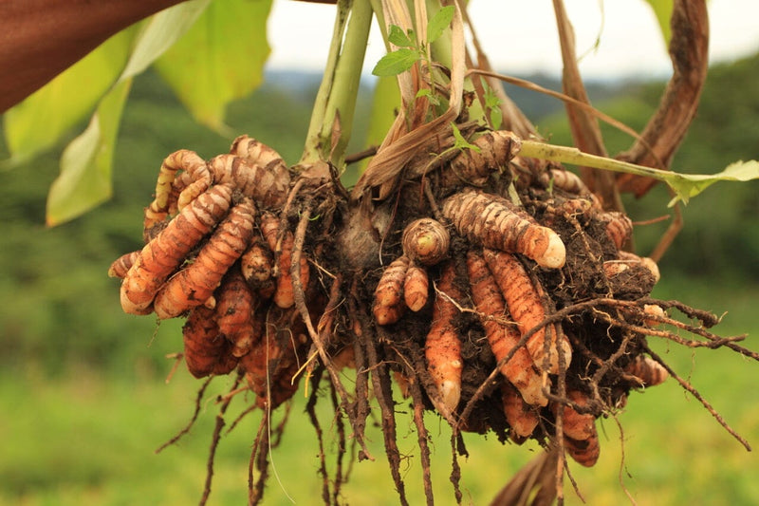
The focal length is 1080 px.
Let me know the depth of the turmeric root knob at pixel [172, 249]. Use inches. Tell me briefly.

Depth: 19.1 inches.

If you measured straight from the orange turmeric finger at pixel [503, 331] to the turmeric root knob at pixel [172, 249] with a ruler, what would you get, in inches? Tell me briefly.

Somewhere around 6.0 inches.

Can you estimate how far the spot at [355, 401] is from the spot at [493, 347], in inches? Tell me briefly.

They're about 2.6 inches apart.

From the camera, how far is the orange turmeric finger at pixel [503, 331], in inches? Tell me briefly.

Roughly 18.5 inches.

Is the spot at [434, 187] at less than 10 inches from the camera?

No

